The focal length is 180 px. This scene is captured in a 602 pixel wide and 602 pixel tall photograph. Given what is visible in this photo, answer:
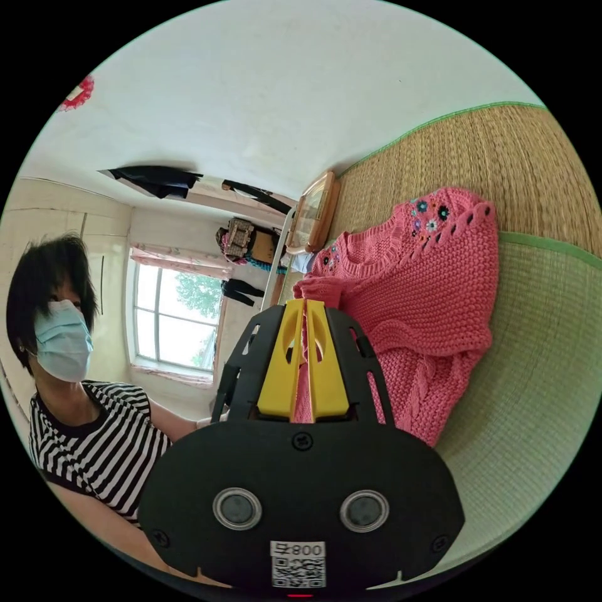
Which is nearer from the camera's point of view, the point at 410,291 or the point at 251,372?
the point at 251,372

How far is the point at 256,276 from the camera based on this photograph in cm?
295.6

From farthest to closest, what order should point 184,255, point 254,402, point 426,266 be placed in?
point 184,255
point 426,266
point 254,402

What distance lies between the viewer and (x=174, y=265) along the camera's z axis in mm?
2500

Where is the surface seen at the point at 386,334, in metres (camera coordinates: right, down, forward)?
(0.135, 0.044, 0.270)

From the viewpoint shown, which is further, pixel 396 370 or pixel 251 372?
pixel 396 370

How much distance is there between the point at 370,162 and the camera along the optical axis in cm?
40.4

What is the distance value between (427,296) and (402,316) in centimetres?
5.1

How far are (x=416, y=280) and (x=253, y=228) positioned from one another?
220.2cm

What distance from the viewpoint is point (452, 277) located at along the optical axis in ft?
0.586

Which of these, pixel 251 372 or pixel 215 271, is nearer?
pixel 251 372

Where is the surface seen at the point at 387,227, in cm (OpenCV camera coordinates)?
(17.8, -16.9, 33.1)

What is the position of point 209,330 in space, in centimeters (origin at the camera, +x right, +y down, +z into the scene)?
(-198.3, 47.0, 340.2)

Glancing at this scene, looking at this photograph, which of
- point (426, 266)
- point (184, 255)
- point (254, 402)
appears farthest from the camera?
point (184, 255)

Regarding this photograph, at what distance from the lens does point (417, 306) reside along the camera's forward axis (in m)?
0.232

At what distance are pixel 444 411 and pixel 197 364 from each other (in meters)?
4.501

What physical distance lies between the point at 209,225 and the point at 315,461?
10.596 feet

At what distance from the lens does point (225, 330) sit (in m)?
3.140

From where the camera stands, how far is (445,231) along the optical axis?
18.0 cm

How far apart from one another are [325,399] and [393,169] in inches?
19.58

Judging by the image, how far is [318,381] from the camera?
0.231ft

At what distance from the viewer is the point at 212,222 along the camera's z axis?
249.9cm

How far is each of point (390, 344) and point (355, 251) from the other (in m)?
0.259
